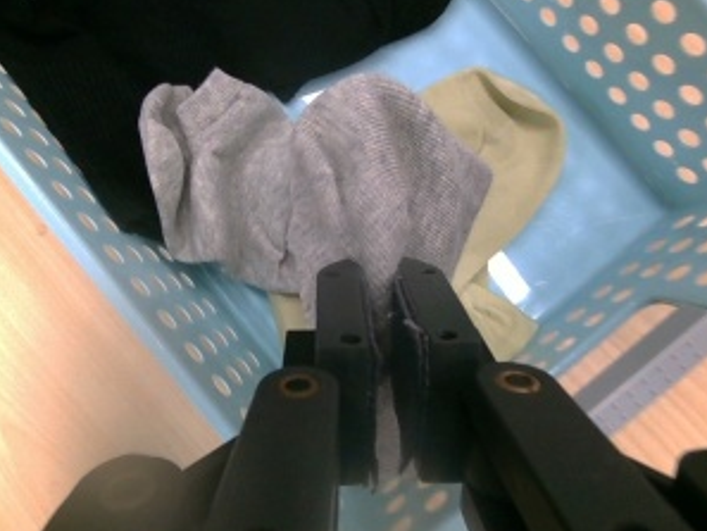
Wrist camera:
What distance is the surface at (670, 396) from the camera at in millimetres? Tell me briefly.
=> From where the picture was taken, the surface at (670, 396) is about 247 mm away.
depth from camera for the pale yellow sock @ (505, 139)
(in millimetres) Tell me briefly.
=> The pale yellow sock @ (505, 139) lies at roughly 243 mm from the camera.
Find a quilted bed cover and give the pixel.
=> The camera can't see the quilted bed cover from here.
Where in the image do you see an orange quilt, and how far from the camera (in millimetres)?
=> I'd need a view that shows the orange quilt, and this one doesn't.
